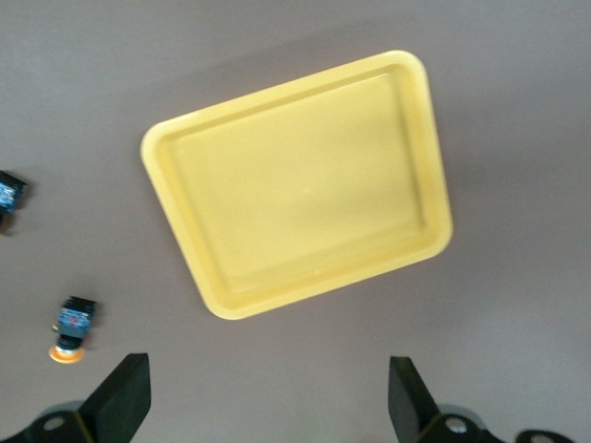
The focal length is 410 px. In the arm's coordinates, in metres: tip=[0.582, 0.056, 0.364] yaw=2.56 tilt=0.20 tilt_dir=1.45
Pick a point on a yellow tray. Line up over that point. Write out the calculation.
Yellow tray: at (299, 188)
Where the gripper would land: (261, 180)
Gap right in the picture ≈ 0.048 m
Gap up in the picture ≈ -0.013 m
Picture right, in the arm's axes = (cos(yaw), sin(yaw)) = (cos(2.56), sin(2.56)) = (-0.836, 0.549)
Picture up, in the arm's axes = (-sin(yaw), cos(yaw)) = (-0.549, -0.836)
Move = gap right * picture right + gap up * picture up = 0.048 * (-0.836, 0.549) + (-0.013) * (-0.549, -0.836) = (-0.033, 0.037) m
Goal = tip + move = (0.582, 0.056) + (-0.033, 0.037) = (0.549, 0.093) m
Length of the move = sqrt((-0.033)^2 + 0.037^2) = 0.050 m
Lined up before the move (within 0.02 m)? 0.050 >= 0.02, so no
